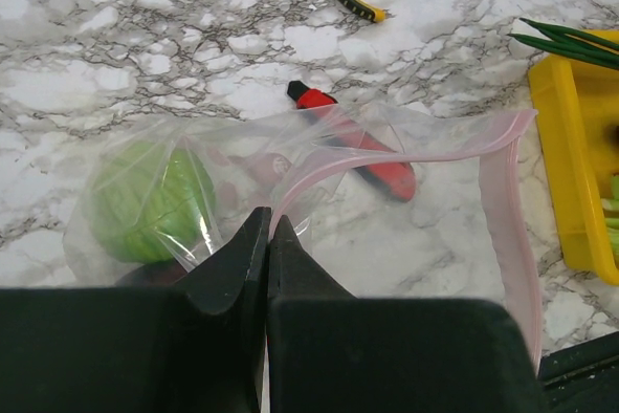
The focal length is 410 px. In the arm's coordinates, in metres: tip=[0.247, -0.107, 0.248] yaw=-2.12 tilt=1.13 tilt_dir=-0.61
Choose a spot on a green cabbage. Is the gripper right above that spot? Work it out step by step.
Green cabbage: pixel (152, 199)
Going straight down, the gripper lands at: (242, 257)
Gap right in the image ≈ -0.070 m
Gap up in the image ≈ 0.037 m
Image right, in the arm's axes = (cos(yaw), sin(yaw)) = (cos(-2.12), sin(-2.12)) = (-0.522, -0.853)
Image up, in the arm's axes = (-sin(yaw), cos(yaw)) = (0.853, -0.522)
Move = gap right × image right + gap up × image up = -0.070 × (-0.522, -0.853) + 0.037 × (0.853, -0.522) = (0.068, 0.040) m
Goal = tip + move = (0.247, -0.107) + (0.068, 0.040) = (0.315, -0.067) m
Distance to move = √(0.068² + 0.040²) = 0.079 m
Lined up (within 0.02 m)? 0.079 ≥ 0.02, so no
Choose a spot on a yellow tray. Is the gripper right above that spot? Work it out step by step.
Yellow tray: pixel (573, 93)
Going straight down, the gripper lands at: (242, 257)
Gap right in the image ≈ 0.307 m
Gap up in the image ≈ 0.152 m
Image right, in the arm's axes = (cos(yaw), sin(yaw)) = (cos(-2.12), sin(-2.12)) = (-0.522, -0.853)
Image up, in the arm's axes = (-sin(yaw), cos(yaw)) = (0.853, -0.522)
Move = gap right × image right + gap up × image up = 0.307 × (-0.522, -0.853) + 0.152 × (0.853, -0.522) = (-0.031, -0.341) m
Goal = tip + move = (0.247, -0.107) + (-0.031, -0.341) = (0.216, -0.448) m
Distance to move = √((-0.031)² + (-0.341)²) = 0.342 m
Lined up (within 0.02 m)? 0.342 ≥ 0.02, so no
